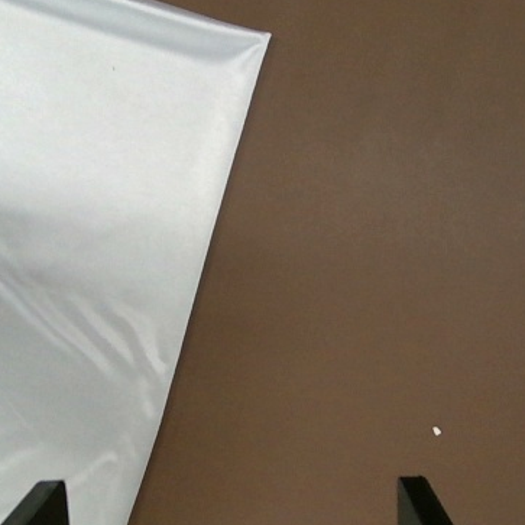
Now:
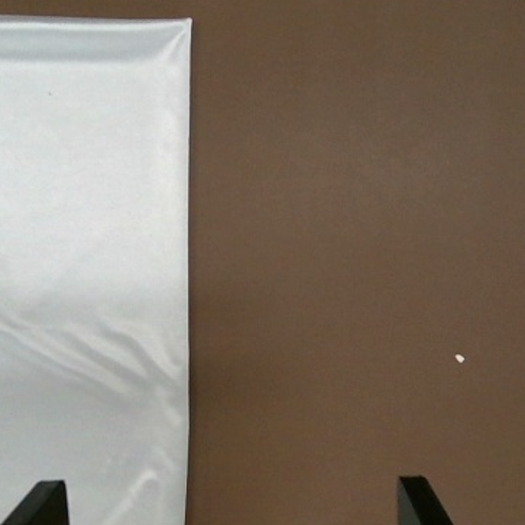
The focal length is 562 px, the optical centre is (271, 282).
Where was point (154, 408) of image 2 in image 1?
[132, 396]
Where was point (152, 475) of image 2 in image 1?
[113, 457]
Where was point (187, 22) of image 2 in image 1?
[266, 37]
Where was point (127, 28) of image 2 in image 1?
[206, 25]
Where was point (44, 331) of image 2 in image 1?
[47, 295]
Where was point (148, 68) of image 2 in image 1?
[215, 70]
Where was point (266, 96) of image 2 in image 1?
[323, 129]
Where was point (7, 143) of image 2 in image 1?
[60, 106]
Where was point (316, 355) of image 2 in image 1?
[300, 389]
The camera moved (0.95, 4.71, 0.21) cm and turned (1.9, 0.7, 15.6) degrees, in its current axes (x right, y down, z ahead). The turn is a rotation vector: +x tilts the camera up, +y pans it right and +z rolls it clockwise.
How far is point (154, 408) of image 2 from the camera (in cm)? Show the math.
In image 1: (132, 396)
Lens distortion: small
Corrected for the turn = (132, 396) rotated by (-1.9, -0.7, -15.6) degrees = (162, 450)
Shift in y = 450 - 408 = 42 px
Pixels from centre = 450 - 282 = 168 px
Depth = (focal length × move down - pixels from centre × move ahead) / shift = (562 × 4.71 - 168 × 0.21) / 42 = (2647.02 - 35.28) / 42 = 2611.74 / 42 = 62.2 cm
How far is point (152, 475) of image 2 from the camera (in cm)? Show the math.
In image 1: (113, 457)
Lens distortion: small
Corrected for the turn = (113, 457) rotated by (-1.9, -0.7, -15.6) degrees = (160, 516)
Shift in y = 516 - 475 = 41 px
Pixels from centre = 516 - 282 = 234 px
Depth = (focal length × move down - pixels from centre × move ahead) / shift = (562 × 4.71 - 234 × 0.21) / 41 = (2647.02 - 49.14) / 41 = 2597.88 / 41 = 63.4 cm
